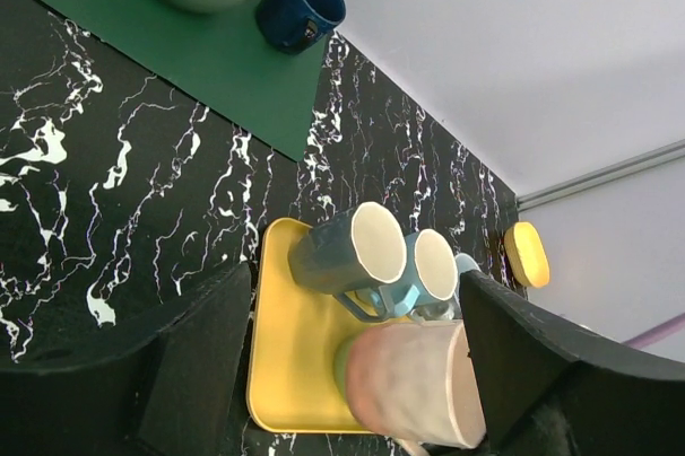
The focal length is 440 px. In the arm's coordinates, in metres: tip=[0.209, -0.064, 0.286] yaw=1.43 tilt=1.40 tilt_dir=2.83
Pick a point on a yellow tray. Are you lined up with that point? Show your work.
Yellow tray: at (302, 325)
Where the gripper would land if lowered straight down: (91, 363)
Gap right in the image ≈ 0.193 m
Gap up in the image ≈ 0.064 m
Image right, in the arm's axes = (cos(yaw), sin(yaw)) = (cos(1.43), sin(1.43)) = (0.140, 0.990)
Image up, in the arm's axes = (-sin(yaw), cos(yaw)) = (-0.990, 0.140)
Move = gap right · image right + gap up · image up = 0.193 · (0.140, 0.990) + 0.064 · (-0.990, 0.140) = (-0.036, 0.200) m
Target = tip + move = (0.209, -0.064) + (-0.036, 0.200) = (0.173, 0.136) m
Distance to move = √((-0.036)² + 0.200²) = 0.203 m
Lined up (within 0.02 m)? 0.203 ≥ 0.02, so no
